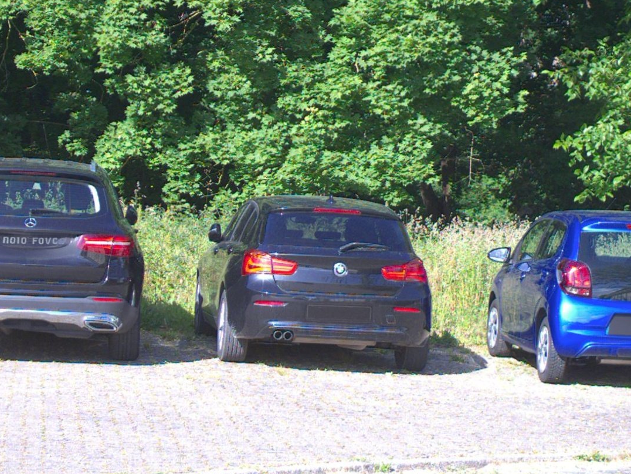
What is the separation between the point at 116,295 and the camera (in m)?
15.9

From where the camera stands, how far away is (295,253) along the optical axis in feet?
53.4

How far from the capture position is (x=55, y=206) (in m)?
15.7

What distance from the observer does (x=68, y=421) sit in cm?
1269

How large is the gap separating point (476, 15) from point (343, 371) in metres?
13.5

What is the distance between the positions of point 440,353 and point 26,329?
345 centimetres

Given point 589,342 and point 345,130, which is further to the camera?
point 345,130

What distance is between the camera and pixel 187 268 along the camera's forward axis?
21569 millimetres

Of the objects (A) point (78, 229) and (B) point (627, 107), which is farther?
(B) point (627, 107)

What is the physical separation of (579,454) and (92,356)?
17.4 ft

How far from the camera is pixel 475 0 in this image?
28.7m

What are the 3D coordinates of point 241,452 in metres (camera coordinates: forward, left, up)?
(11.64, 0.43, -1.24)

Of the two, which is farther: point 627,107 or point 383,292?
point 627,107

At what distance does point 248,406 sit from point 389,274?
2.79m

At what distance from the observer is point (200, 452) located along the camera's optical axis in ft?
37.7

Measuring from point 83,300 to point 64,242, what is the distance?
0.51 m

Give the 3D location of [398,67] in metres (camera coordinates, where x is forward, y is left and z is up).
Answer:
(28.87, -1.19, 2.41)

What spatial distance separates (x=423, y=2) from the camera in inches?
1138

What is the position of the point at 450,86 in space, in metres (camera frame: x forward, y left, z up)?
(28.94, -1.93, 2.15)

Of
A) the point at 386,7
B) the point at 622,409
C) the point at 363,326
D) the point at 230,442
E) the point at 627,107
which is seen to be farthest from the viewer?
the point at 627,107

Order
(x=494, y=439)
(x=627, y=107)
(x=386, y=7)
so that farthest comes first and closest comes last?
(x=627, y=107)
(x=386, y=7)
(x=494, y=439)

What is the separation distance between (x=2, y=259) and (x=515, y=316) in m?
5.67

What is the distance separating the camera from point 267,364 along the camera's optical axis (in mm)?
16577
